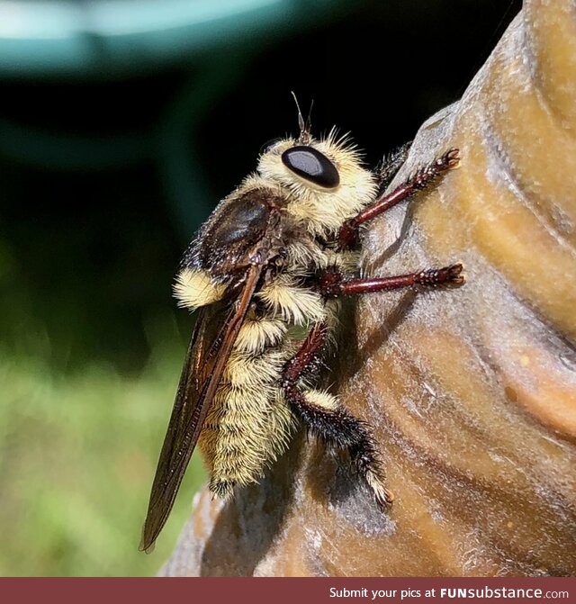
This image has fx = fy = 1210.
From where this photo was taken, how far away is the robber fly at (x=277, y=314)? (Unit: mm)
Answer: It's about 68 millimetres away.
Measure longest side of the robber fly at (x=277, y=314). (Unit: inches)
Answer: It measures roughly 1.0 inches.
